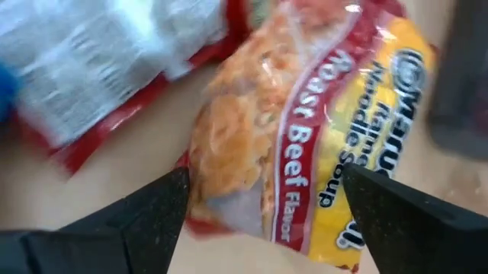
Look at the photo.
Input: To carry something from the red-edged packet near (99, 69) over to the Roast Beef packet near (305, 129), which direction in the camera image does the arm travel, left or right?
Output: right
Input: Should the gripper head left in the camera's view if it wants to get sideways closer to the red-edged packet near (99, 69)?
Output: yes
